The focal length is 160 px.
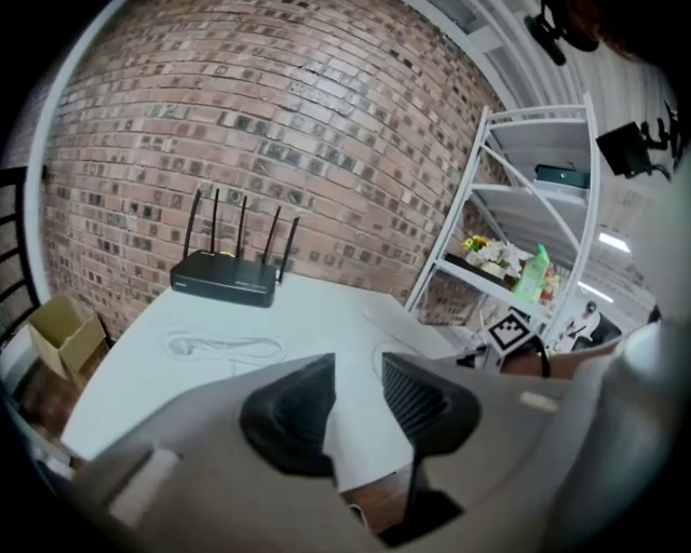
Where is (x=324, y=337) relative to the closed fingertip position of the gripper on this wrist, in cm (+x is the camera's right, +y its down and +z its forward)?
(-6.7, 8.9, 24.0)

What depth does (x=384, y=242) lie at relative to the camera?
68.2cm

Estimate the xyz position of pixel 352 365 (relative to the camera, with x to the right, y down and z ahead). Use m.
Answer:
(0.004, 0.183, 0.300)

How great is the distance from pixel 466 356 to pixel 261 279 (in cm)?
46.9

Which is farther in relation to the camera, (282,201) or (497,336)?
(282,201)

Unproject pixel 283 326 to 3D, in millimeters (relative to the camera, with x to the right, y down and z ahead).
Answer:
(-145, 113, 328)

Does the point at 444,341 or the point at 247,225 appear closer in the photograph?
the point at 247,225

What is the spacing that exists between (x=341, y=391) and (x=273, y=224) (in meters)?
0.464

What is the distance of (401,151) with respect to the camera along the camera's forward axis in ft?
1.771

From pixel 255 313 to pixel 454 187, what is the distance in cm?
97.4

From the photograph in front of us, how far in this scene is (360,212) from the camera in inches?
23.39

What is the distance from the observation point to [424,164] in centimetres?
59.1

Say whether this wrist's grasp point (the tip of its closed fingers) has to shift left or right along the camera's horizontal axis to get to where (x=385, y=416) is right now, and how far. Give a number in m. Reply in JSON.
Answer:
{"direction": "right", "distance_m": 0.050}

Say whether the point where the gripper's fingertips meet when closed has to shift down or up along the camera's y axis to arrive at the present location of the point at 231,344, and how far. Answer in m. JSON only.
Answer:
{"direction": "down", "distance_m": 0.059}

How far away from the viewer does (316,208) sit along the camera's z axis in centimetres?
54.0

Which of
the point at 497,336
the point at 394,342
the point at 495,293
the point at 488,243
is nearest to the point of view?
the point at 497,336

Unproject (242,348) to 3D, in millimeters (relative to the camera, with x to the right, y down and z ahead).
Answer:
(-175, 120, 222)

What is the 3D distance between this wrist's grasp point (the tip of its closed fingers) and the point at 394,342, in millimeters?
367

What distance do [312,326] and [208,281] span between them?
0.254m

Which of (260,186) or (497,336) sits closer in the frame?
(497,336)

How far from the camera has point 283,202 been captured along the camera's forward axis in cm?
49.5

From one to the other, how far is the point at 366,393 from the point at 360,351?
0.354 ft

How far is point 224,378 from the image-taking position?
0.556 ft

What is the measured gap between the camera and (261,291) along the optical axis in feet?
1.115

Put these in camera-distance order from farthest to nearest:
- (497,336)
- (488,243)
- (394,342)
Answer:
(488,243) → (394,342) → (497,336)

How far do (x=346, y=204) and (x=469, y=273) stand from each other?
56.9cm

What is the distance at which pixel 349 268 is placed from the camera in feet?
2.213
